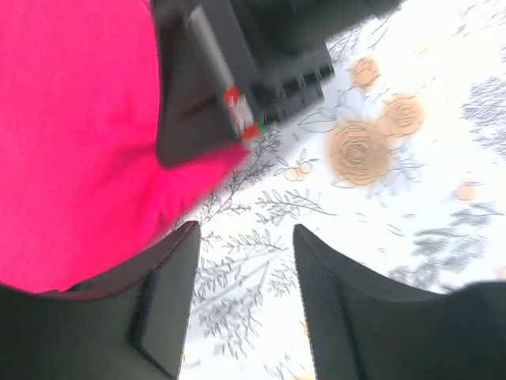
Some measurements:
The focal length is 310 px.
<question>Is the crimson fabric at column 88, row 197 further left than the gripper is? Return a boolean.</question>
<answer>true</answer>
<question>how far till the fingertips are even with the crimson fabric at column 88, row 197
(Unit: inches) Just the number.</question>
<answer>1.1</answer>
